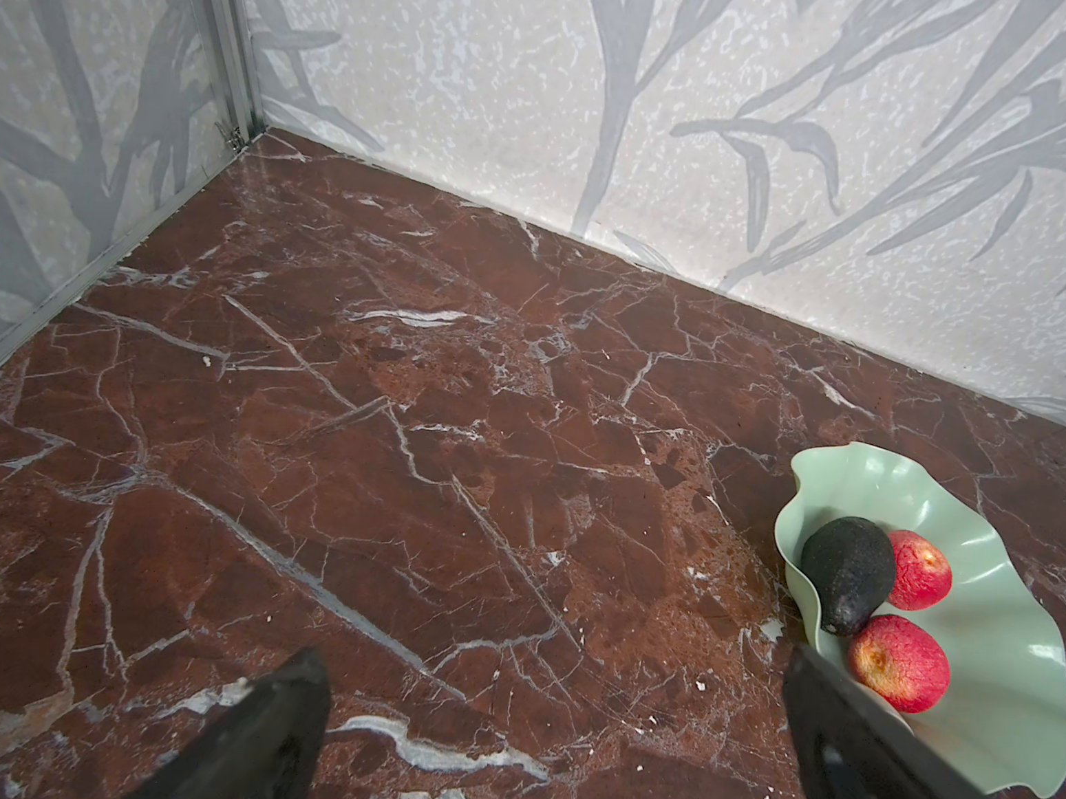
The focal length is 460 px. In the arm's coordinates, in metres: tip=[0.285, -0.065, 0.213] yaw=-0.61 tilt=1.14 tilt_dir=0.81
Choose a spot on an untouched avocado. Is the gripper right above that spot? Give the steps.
Untouched avocado: pixel (848, 560)
Going straight down, the gripper lands at: (432, 751)
Gap right in the picture ≈ 0.275 m
Gap up in the picture ≈ 0.106 m
Picture right, in the arm's axes = (cos(yaw), sin(yaw)) = (cos(-0.61), sin(-0.61)) = (0.820, -0.573)
Picture up, in the arm's axes = (-sin(yaw), cos(yaw)) = (0.573, 0.820)
Move = gap right · picture right + gap up · picture up = 0.275 · (0.820, -0.573) + 0.106 · (0.573, 0.820) = (0.286, -0.071) m
New position = tip + move = (0.285, -0.065) + (0.286, -0.071) = (0.571, -0.136) m
Length of the move = √(0.286² + (-0.071)²) = 0.295 m
Lined up (within 0.02 m)? 0.295 ≥ 0.02, so no
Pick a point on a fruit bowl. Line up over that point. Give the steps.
Fruit bowl: pixel (1004, 726)
Going straight down, the gripper lands at: (432, 751)
Gap right in the picture ≈ 0.376 m
Gap up in the picture ≈ 0.012 m
Picture right, in the arm's axes = (cos(yaw), sin(yaw)) = (cos(-0.61), sin(-0.61)) = (0.820, -0.573)
Picture up, in the arm's axes = (-sin(yaw), cos(yaw)) = (0.573, 0.820)
Move = gap right · picture right + gap up · picture up = 0.376 · (0.820, -0.573) + 0.012 · (0.573, 0.820) = (0.315, -0.206) m
New position = tip + move = (0.285, -0.065) + (0.315, -0.206) = (0.600, -0.271) m
Length of the move = √(0.315² + (-0.206)²) = 0.376 m
Lined up already (within 0.02 m)? 0.376 ≥ 0.02, so no
